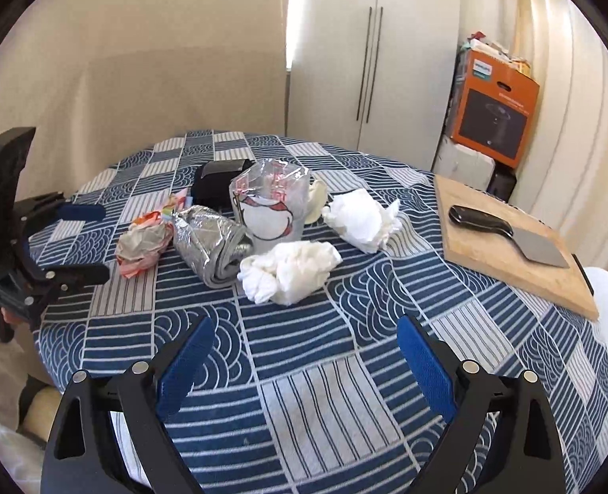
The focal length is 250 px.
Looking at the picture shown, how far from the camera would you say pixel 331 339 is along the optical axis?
0.165m

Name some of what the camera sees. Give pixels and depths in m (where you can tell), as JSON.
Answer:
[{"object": "crumpled white tissue", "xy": [288, 271], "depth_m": 0.172}, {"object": "wooden cutting board", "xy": [514, 251]}, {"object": "foil bag", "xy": [212, 244], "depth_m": 0.169}, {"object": "cup", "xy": [272, 208], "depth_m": 0.185}]

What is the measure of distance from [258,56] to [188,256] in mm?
918

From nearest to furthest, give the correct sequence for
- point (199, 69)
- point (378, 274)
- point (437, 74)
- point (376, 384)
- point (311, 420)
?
point (311, 420) → point (376, 384) → point (378, 274) → point (199, 69) → point (437, 74)

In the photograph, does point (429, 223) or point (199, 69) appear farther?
point (199, 69)

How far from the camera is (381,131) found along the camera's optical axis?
4.387ft

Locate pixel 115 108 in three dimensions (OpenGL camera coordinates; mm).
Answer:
(-400, 299, -341)

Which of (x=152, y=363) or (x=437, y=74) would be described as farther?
(x=437, y=74)

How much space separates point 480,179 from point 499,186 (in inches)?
6.90

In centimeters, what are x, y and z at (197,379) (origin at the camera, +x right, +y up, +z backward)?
(-7.2, -9.0, -13.6)

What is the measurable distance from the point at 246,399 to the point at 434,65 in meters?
1.613

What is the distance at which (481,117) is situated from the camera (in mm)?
855

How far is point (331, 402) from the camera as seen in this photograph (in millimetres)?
134

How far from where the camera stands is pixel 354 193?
0.230 m

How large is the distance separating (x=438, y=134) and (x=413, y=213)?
4.236 ft

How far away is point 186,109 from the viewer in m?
0.536

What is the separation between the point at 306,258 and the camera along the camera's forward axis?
0.598 ft

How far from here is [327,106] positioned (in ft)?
4.438
